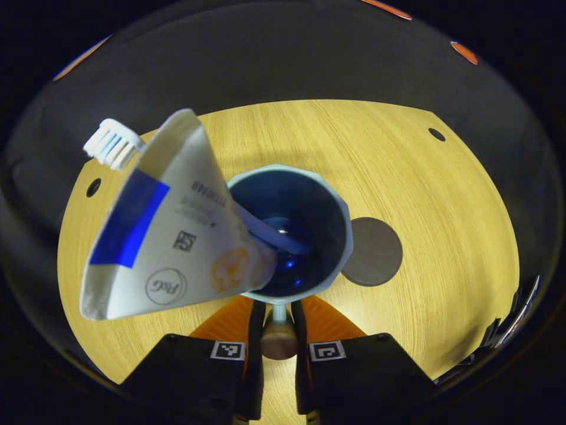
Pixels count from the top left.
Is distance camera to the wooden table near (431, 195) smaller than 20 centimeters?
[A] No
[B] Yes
[A]
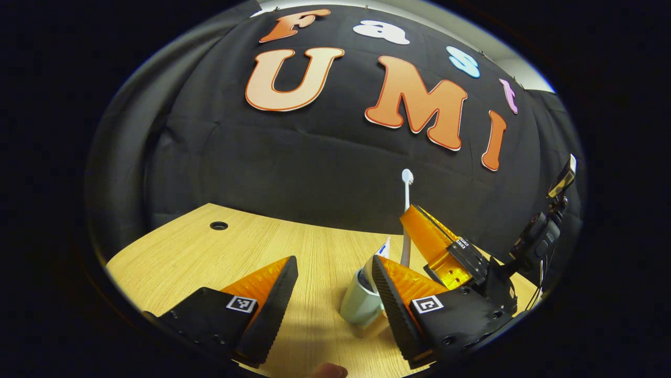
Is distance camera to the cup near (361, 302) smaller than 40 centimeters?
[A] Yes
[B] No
[A]
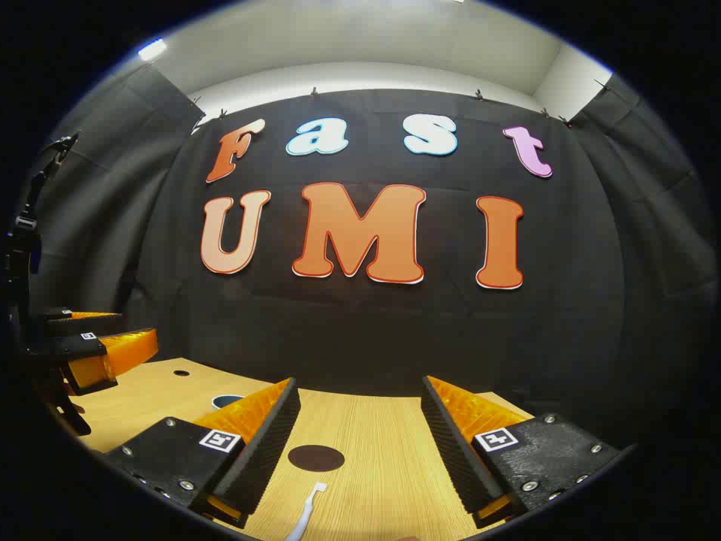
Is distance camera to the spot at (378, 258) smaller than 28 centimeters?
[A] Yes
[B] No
[B]
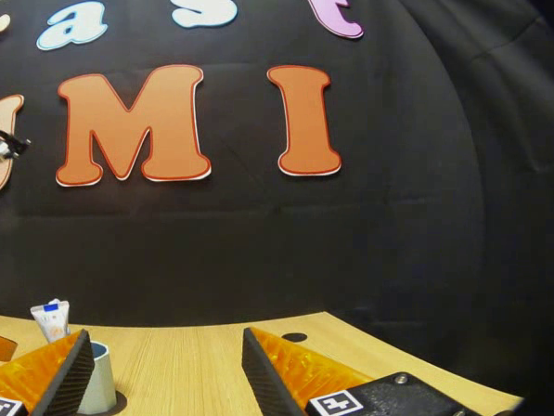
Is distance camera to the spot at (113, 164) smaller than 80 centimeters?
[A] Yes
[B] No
[A]
